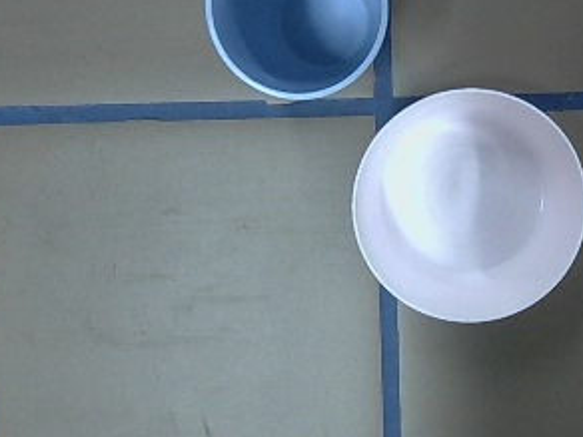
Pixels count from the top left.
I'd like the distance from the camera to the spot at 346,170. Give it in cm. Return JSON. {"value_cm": 51.2}
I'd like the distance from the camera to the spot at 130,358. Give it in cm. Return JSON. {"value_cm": 54.4}
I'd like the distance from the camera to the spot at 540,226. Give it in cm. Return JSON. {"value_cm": 49.1}
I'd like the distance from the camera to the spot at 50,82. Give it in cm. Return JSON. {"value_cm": 52.7}
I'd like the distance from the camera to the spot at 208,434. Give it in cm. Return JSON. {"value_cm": 54.5}
